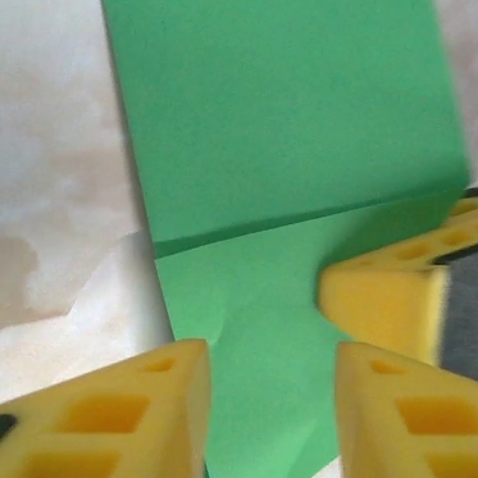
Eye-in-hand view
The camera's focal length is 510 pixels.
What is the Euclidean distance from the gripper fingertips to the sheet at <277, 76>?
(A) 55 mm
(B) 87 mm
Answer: (B)
